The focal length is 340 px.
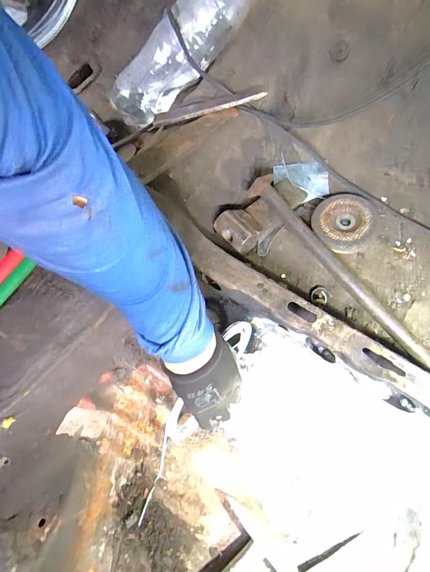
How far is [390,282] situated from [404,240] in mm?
69

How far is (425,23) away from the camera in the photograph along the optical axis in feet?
1.529

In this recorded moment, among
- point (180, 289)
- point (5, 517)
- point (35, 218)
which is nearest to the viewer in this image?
point (35, 218)

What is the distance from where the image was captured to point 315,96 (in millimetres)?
551

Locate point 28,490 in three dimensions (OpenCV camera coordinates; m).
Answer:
(-0.241, 0.265, 0.444)

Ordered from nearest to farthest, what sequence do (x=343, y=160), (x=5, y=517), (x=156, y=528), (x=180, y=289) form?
(x=180, y=289) < (x=5, y=517) < (x=156, y=528) < (x=343, y=160)

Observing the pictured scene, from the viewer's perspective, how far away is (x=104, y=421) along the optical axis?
1.671 feet

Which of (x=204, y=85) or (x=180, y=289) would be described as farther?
(x=204, y=85)

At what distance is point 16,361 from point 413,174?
24.01 inches

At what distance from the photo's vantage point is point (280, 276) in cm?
52.9

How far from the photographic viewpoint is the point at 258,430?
1.712 feet

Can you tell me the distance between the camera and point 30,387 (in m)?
0.404

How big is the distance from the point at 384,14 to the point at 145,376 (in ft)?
2.078

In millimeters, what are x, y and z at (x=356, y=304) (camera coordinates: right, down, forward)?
(207, 27, 501)

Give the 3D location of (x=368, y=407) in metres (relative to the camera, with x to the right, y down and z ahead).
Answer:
(0.215, 0.171, 0.482)

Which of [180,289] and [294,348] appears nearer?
[180,289]

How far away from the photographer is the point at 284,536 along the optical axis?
47.0 centimetres

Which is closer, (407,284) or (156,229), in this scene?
(156,229)

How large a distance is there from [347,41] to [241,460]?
0.647m

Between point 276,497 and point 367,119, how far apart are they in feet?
1.883

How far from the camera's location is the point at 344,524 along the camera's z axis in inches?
18.35

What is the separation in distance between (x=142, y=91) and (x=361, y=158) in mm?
377

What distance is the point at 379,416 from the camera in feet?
1.556
